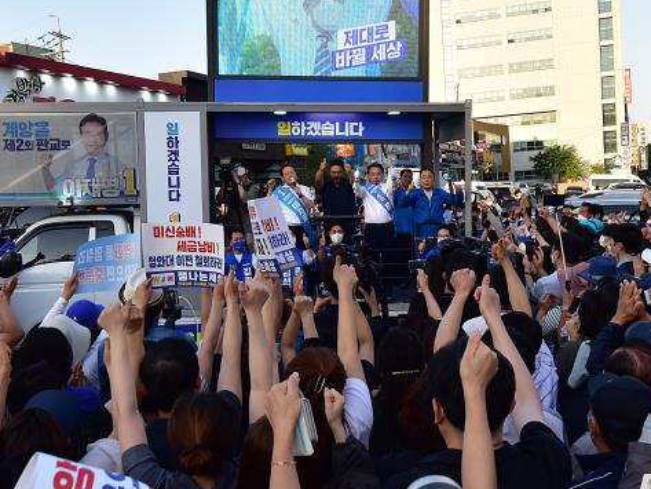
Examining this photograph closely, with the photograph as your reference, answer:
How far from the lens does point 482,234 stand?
41.1ft

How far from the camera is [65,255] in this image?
1047 centimetres

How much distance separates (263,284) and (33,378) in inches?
49.0

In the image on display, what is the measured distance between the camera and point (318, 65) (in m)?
11.6

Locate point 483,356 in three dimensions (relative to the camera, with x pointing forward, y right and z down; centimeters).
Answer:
(253, 50, 35)

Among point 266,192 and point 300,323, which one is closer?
point 300,323

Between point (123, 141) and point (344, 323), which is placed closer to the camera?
point (344, 323)

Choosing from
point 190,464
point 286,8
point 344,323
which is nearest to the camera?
point 190,464

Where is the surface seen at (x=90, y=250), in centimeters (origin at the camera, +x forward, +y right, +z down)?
(622, -181, 4)

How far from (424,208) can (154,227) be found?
595 centimetres

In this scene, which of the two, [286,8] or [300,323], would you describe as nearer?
[300,323]

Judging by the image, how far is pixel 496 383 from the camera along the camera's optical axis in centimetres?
270

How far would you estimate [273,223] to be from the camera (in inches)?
250

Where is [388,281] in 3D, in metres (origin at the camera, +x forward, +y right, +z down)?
(10.41, 0.82, 0.48)

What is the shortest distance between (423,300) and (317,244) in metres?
5.02

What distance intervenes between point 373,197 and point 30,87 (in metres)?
19.0

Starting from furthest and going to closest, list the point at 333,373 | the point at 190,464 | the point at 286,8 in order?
the point at 286,8 > the point at 333,373 > the point at 190,464

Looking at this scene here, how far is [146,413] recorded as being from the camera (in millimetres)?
3629

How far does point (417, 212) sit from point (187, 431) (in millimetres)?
8592

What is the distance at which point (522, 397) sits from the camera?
311 centimetres

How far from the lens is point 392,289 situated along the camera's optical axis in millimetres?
10523

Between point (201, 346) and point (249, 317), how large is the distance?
1127 millimetres

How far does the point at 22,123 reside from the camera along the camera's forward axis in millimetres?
10305
